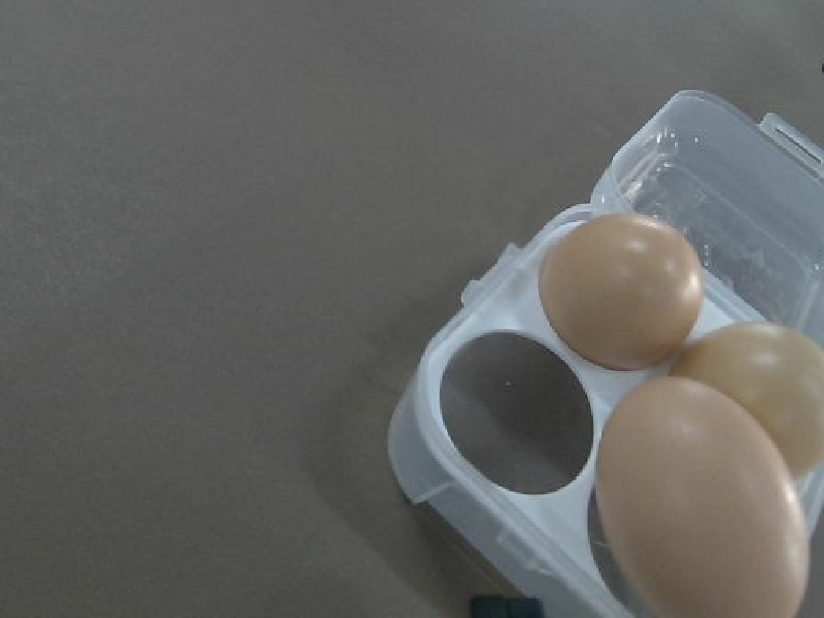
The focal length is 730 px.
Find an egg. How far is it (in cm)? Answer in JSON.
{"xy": [700, 511], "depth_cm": 14.7}
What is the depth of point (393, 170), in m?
0.253
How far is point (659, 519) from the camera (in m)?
0.150
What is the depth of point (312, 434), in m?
0.191
